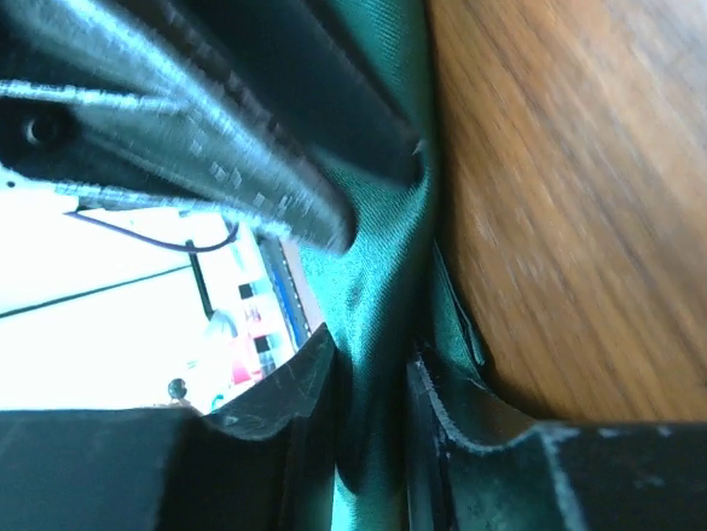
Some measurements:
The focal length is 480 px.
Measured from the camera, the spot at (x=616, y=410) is 7 centimetres away.
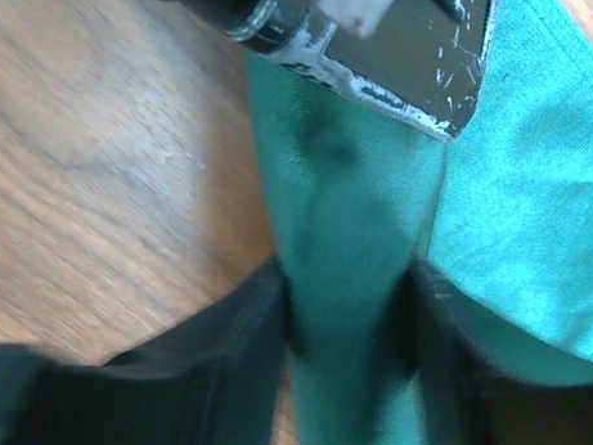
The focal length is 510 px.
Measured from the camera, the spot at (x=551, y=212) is 15 centimetres away.
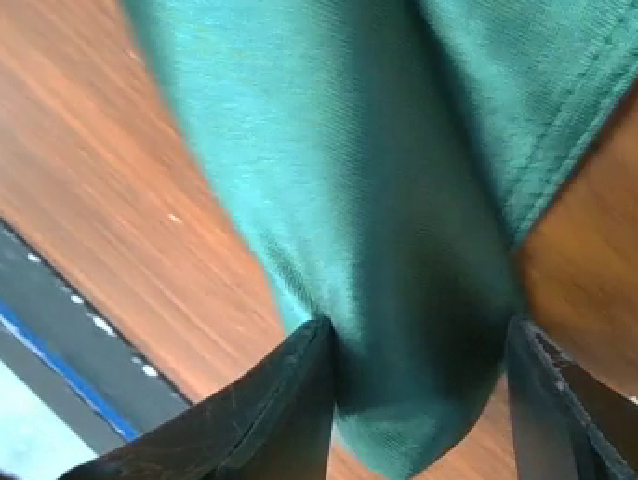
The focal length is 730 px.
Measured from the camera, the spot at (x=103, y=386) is 32 centimetres away.
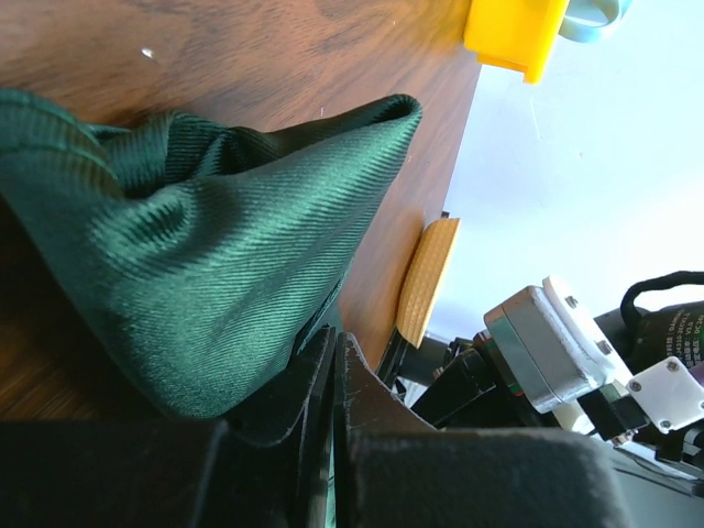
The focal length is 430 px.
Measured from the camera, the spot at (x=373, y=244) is 25 centimetres away.
